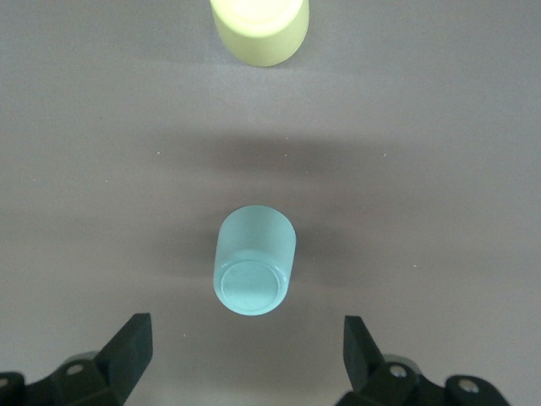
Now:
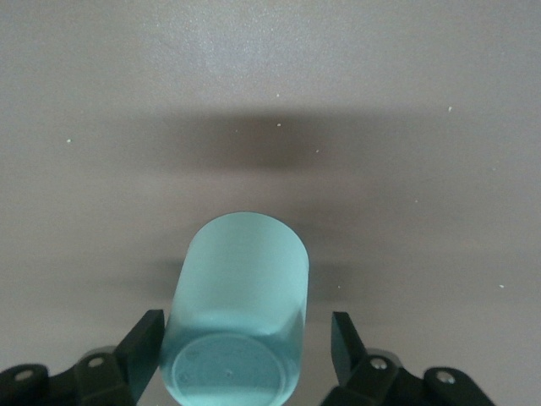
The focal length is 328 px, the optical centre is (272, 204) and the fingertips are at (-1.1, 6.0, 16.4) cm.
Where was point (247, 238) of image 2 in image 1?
[261, 220]
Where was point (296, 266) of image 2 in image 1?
[289, 238]
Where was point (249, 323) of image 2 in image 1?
[263, 257]
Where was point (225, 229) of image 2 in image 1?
[247, 213]
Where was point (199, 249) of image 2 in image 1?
[231, 222]
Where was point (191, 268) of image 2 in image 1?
[229, 232]
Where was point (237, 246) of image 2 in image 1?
[255, 223]
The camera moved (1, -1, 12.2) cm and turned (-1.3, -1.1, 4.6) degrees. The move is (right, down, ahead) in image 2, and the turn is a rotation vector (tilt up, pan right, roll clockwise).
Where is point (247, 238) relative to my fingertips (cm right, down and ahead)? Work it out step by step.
Match in image 1: (261, 220)
Lens distortion: small
Without the rotation = (261, 220) rotated by (1.3, 1.1, -4.6) degrees = (268, 213)
Shift in y = 213 - 238 = -25 px
Pixels from centre = 213 - 204 = 9 px
Depth = (focal length * move down - pixels from centre * move ahead) / shift = (328 * (-1) - 9 * 12.2) / (-25) = (-328 - 109.8) / (-25) = -437.8 / (-25) = 17.5 cm
Right of the camera = (x - centre x) * depth / focal length = (247 - 272) * 17.5 / 328 = -1.3 cm
Down from the camera = (y - centre y) * depth / focal length = (238 - 204) * 17.5 / 328 = 1.8 cm
Offset = (right, down, depth) - fingertips = (-1.3, 1.8, 17.5) - (-1.1, 6.0, 16.4) = (-0.2, -4.2, 1.1) cm
Between the fingers? no
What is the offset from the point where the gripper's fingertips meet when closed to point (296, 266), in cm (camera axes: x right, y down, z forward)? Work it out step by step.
Match in image 1: (289, 238)
Lens distortion: small
Without the rotation = (289, 238) rotated by (1.3, 1.1, -4.6) degrees = (298, 229)
Shift in y = 229 - 266 = -37 px
Pixels from centre = 229 - 204 = 25 px
Depth = (focal length * move down - pixels from centre * move ahead) / shift = (328 * (-1) - 25 * 12.2) / (-37) = (-328 - 305) / (-37) = -633 / (-37) = 17.1 cm
Right of the camera = (x - centre x) * depth / focal length = (296 - 272) * 17.1 / 328 = 1.3 cm
Down from the camera = (y - centre y) * depth / focal length = (266 - 204) * 17.1 / 328 = 3.2 cm
Offset = (right, down, depth) - fingertips = (1.3, 3.2, 17.1) - (-1.1, 6.0, 16.4) = (2.4, -2.8, 0.7) cm
Between the fingers? no
